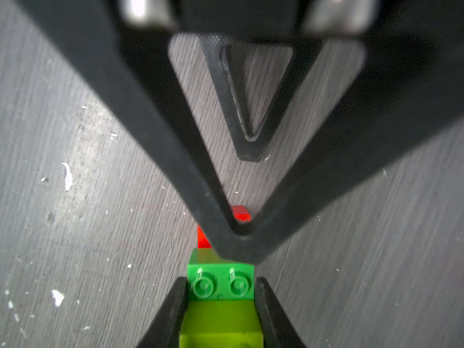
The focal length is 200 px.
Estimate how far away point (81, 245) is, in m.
0.127
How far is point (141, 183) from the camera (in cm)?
12.7
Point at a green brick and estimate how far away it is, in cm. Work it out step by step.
Position in the image: (219, 279)
Opposite edges: (187, 275), (253, 273)
Size in the image = √((253 - 187)² + (275 - 273)²) = 66 px
Physical size ≈ 2.8 cm
Distance = focal length · physical size / size in the image = 200 · 2.8 / 66 = 8.5 cm
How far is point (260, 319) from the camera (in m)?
0.075
